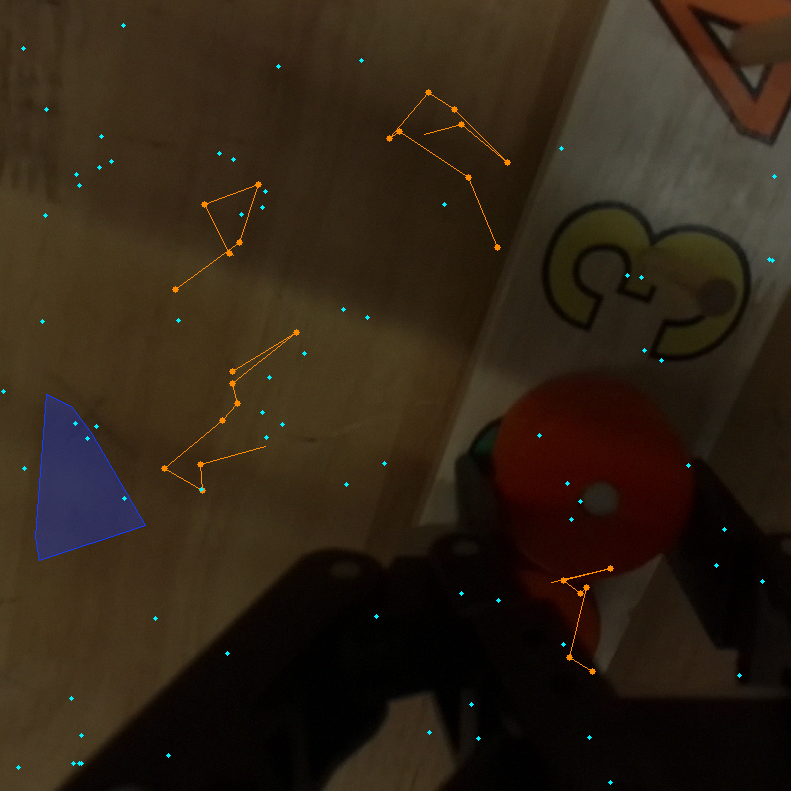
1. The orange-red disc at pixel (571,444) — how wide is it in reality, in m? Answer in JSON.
{"estimate_m": 0.035}
